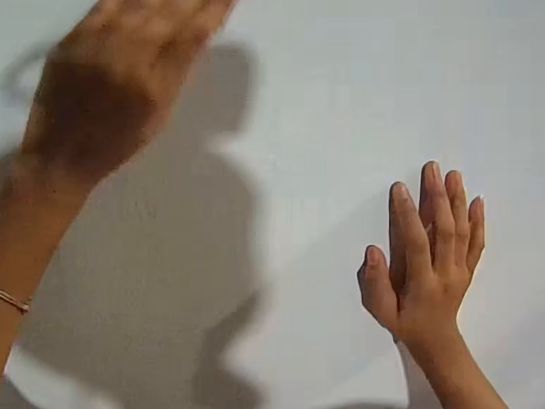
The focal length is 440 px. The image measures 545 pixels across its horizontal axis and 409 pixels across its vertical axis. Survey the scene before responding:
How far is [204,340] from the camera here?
0.356 meters

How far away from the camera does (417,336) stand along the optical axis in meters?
0.336

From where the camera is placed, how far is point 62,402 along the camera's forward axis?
0.373 meters

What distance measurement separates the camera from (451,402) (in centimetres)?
33.1

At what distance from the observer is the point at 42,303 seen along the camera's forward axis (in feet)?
1.028
